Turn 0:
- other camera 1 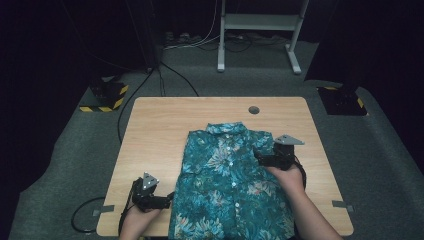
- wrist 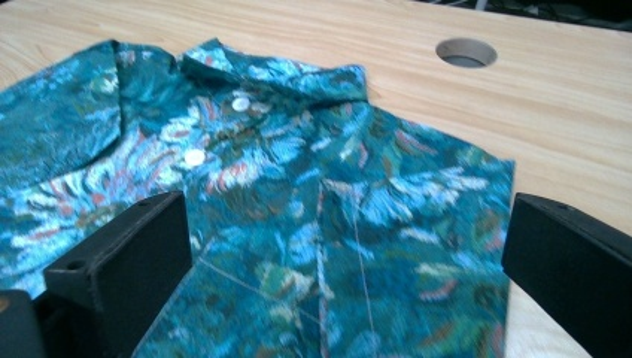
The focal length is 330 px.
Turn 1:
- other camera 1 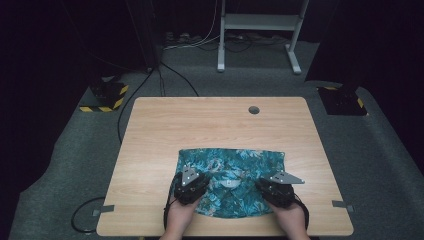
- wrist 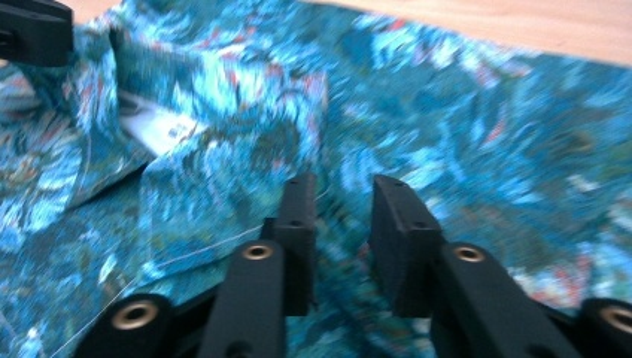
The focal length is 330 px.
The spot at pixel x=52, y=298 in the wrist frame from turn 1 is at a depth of 128 mm.
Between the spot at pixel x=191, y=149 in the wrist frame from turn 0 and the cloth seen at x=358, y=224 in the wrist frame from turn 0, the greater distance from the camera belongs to the spot at pixel x=191, y=149 in the wrist frame from turn 0.
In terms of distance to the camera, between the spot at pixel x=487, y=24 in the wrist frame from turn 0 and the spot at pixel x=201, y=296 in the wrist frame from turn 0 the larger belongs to the spot at pixel x=487, y=24 in the wrist frame from turn 0.
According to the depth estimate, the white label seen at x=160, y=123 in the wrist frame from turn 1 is 186 mm from the camera.
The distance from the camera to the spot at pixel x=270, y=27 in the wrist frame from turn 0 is 329 mm.
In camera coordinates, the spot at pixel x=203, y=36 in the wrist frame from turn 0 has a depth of 325 mm.
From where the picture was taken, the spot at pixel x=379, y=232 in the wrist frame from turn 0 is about 163 mm away.
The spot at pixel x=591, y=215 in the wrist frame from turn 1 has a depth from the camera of 117 mm.
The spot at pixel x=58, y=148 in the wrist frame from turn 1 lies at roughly 179 mm from the camera.
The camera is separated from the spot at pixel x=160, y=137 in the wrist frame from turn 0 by 220 mm.
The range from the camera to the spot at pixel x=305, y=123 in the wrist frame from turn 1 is 161 mm.
